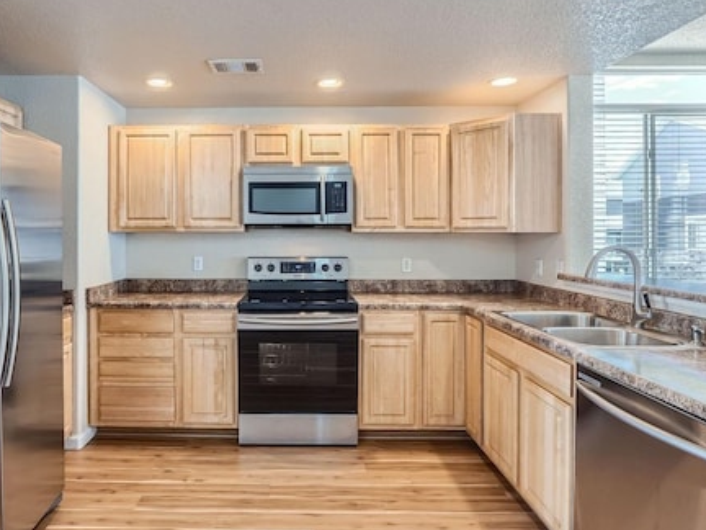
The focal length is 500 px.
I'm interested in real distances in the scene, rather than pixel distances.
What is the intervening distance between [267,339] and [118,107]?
6.87 ft

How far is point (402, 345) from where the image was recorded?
3.46 meters

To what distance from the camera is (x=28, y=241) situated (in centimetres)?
198

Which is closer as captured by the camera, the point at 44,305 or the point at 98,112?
the point at 44,305

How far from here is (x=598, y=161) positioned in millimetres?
3997

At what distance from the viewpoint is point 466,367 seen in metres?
3.45

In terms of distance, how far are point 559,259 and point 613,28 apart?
1.43 m

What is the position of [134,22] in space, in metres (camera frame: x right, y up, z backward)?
(-1.01, 1.13, -2.18)

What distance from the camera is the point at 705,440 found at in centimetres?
148

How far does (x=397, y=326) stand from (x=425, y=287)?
27.9 inches

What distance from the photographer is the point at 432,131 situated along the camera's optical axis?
369cm

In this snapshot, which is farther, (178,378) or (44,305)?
(178,378)

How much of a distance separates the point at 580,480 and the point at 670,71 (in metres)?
3.29

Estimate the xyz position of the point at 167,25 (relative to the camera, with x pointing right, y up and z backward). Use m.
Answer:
(-0.88, 1.13, -2.24)

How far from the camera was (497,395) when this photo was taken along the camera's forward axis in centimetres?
297

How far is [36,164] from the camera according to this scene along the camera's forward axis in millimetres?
2030

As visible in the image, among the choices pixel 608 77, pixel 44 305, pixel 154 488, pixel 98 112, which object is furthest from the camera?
pixel 608 77

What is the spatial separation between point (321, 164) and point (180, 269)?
1380 mm

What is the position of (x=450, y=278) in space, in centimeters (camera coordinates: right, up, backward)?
(74, -10, -409)

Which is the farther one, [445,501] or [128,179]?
[128,179]

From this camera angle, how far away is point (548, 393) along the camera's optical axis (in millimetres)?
2362

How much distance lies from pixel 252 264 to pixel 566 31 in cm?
249

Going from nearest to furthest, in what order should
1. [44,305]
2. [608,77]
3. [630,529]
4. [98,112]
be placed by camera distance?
[630,529]
[44,305]
[98,112]
[608,77]
